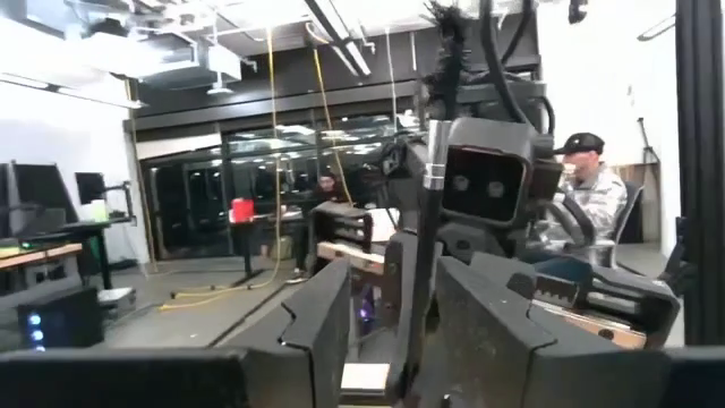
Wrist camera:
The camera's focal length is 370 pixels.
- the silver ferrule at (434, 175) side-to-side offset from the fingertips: 2.1 cm to the right
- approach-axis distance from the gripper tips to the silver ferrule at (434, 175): 6.6 cm
